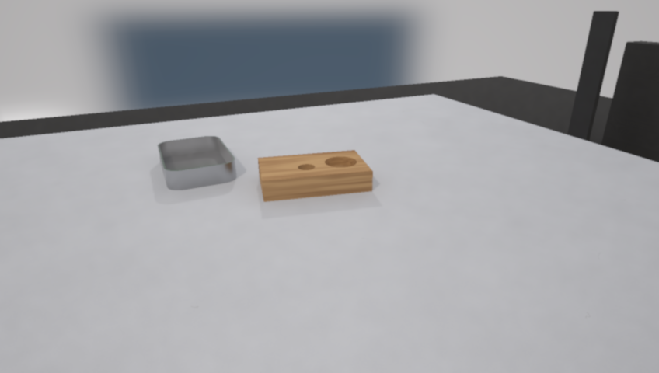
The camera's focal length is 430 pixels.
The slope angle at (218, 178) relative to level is 90°.
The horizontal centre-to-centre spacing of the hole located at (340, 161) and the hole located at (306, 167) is 3 cm.
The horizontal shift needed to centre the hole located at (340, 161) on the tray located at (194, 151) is 14 cm.
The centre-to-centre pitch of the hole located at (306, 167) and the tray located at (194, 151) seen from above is 12 cm.
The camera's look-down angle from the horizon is 23°.
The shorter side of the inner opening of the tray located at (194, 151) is 6 cm.
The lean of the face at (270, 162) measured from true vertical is 90°.
